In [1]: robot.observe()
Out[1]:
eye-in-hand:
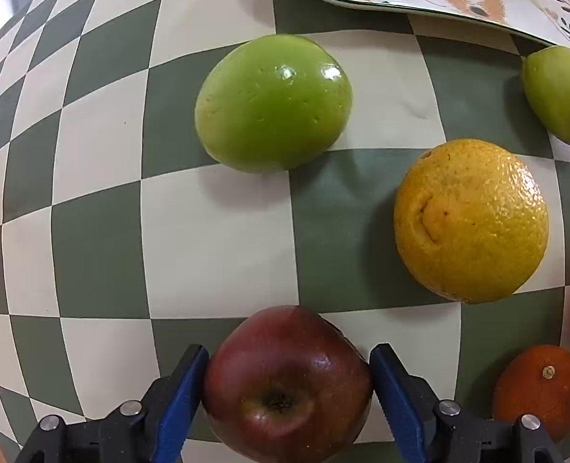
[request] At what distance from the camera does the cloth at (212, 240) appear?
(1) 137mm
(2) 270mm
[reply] (1)
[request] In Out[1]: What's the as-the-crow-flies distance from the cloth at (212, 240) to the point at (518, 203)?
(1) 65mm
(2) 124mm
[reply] (2)
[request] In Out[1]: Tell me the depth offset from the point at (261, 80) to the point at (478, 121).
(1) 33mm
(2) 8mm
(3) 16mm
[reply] (1)
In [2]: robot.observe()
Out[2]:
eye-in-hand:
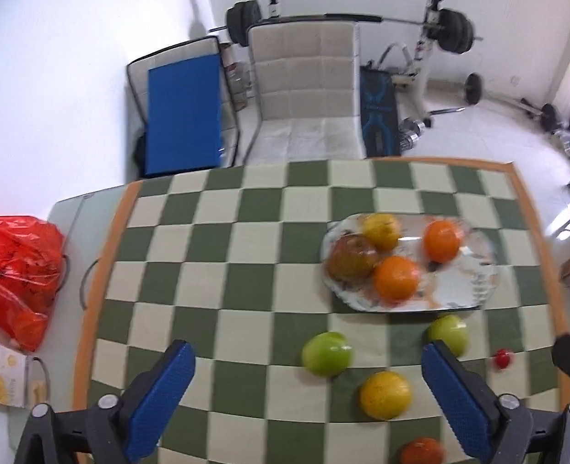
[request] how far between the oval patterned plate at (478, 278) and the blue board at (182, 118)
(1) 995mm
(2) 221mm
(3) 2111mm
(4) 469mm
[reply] (1)
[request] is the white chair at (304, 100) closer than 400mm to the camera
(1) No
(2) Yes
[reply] (1)
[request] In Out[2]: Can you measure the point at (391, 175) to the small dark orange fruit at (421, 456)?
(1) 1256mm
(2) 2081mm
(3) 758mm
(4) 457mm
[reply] (4)
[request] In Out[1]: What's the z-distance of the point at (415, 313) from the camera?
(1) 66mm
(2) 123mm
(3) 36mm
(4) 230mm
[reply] (2)
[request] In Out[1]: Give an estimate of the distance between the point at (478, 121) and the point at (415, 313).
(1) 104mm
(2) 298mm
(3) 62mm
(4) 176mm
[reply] (1)
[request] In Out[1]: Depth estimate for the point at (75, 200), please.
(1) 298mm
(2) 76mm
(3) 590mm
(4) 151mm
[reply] (4)
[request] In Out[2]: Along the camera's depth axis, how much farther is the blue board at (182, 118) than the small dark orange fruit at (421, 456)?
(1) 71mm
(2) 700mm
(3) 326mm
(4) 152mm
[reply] (2)
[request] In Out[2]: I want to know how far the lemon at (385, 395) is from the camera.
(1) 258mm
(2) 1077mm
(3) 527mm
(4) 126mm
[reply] (1)
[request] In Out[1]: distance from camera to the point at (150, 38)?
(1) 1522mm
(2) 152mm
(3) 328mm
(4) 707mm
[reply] (2)
